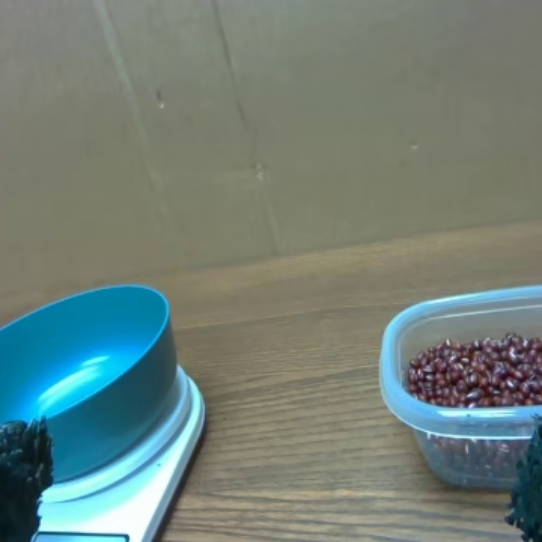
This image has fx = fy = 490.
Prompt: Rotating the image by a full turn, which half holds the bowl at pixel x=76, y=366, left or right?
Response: left

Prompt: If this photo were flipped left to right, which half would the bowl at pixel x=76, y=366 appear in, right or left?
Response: right

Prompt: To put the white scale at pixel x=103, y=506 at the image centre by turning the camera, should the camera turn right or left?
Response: left

